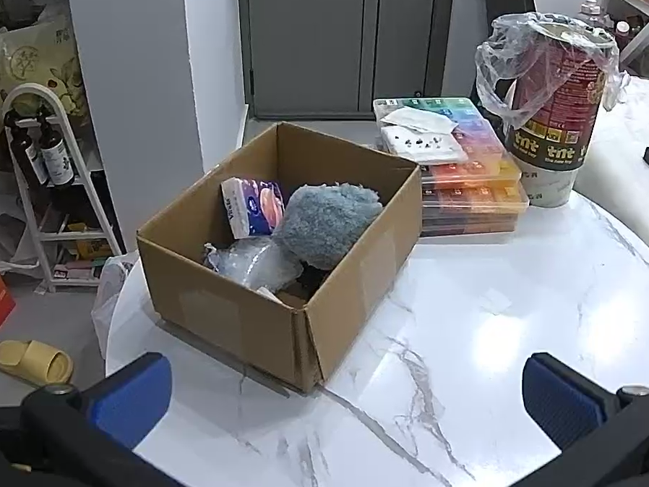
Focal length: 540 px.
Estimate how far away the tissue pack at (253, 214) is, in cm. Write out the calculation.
Physical size ≈ 5.2 cm
Edges: (248, 178), (257, 236)
Size in pixels = √((257 − 248)² + (236 − 178)²) = 59 px
Distance = focal length × physical size / size in pixels = 540 × 5.2 / 59 = 47.6 cm
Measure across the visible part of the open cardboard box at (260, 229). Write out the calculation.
Physical size ≈ 18.4 cm
Edges: (187, 189), (383, 297)
Size in pixels = √((383 − 187)² + (297 − 189)²) = 224 px
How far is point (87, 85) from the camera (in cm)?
103.0
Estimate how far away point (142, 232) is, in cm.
38.8
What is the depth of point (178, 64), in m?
1.031
